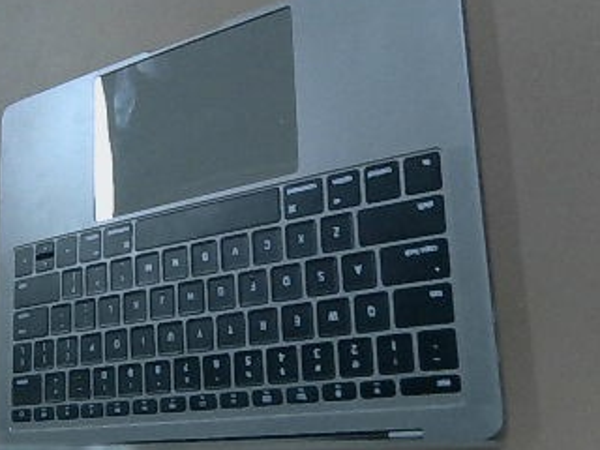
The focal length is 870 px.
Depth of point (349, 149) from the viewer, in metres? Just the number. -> 0.390
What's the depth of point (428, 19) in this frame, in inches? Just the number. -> 15.0
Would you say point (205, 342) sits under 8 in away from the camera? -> Nope.
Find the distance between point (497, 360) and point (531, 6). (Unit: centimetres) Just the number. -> 14.7
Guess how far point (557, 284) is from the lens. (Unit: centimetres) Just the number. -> 33.7
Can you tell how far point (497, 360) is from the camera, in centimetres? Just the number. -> 33.9
